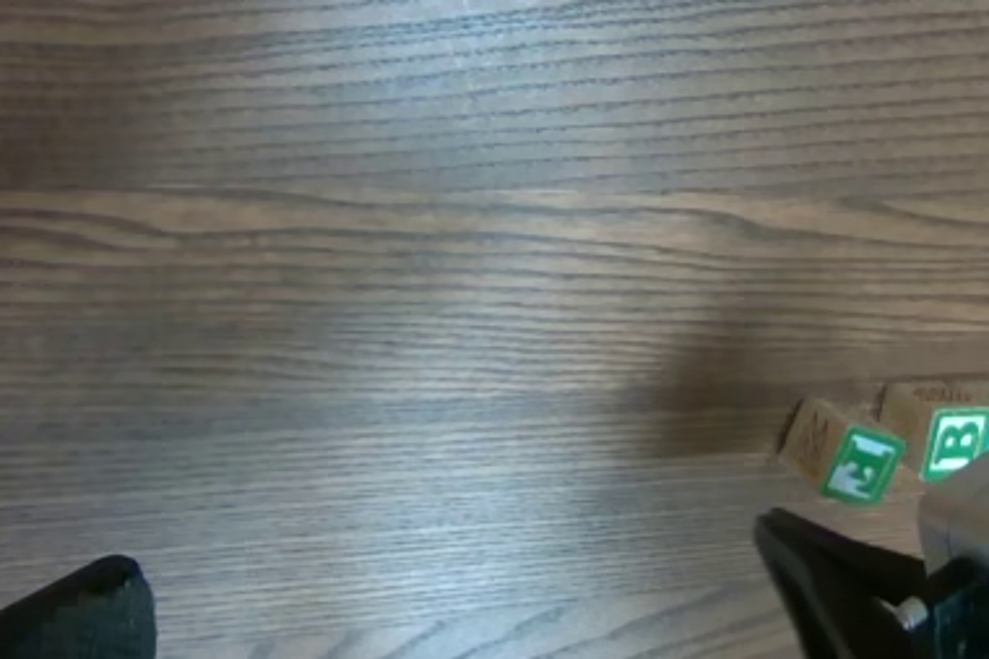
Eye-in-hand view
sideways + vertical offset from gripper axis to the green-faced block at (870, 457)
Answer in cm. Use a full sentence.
In the gripper frame, pointing the fingers straight at the green-faced block at (870, 457) calls for a shift of 11.0 cm right and 12.0 cm down.
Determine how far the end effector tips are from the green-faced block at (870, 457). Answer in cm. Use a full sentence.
The green-faced block at (870, 457) is located 25.2 cm from the end effector's fingertips.
